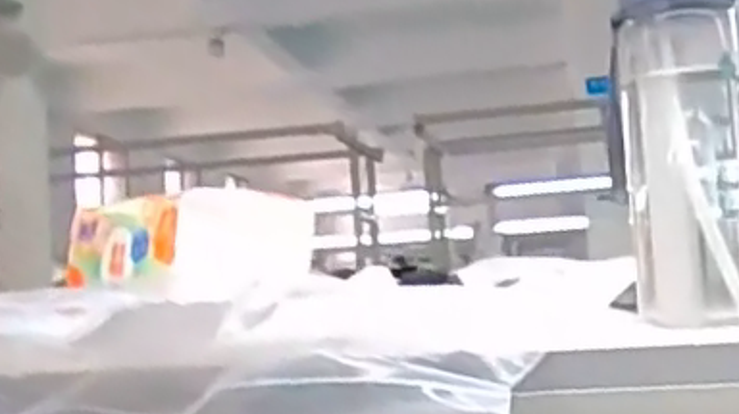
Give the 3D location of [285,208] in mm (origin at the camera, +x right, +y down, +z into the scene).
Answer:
(-48, 1, 612)

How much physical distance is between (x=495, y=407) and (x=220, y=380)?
127 millimetres

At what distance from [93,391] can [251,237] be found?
13.7cm

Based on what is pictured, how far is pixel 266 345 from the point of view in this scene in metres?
0.505

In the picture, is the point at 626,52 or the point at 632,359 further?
the point at 626,52

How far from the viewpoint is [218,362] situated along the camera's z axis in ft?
1.607

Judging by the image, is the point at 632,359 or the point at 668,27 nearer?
the point at 632,359

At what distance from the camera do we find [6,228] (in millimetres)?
941

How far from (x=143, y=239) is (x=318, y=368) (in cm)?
17.2

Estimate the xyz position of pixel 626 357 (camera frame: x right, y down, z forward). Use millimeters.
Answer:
(121, 71, 507)

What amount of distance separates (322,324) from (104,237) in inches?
6.53

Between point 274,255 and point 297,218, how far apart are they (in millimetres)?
29

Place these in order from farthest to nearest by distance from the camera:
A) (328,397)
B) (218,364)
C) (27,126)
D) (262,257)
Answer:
(27,126) > (262,257) > (218,364) > (328,397)

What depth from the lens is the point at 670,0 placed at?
0.624 m

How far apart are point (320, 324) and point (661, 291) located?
0.640 feet

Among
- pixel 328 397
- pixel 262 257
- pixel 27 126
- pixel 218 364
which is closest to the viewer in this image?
pixel 328 397

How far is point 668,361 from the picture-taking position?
50.9cm

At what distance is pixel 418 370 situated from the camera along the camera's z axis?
457 mm

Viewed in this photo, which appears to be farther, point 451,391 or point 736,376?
point 736,376

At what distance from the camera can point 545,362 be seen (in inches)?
19.53

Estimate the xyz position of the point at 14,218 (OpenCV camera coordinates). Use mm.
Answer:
(-308, 10, 939)

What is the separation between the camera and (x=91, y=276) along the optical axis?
62.2cm

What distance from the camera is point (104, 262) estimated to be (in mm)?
620
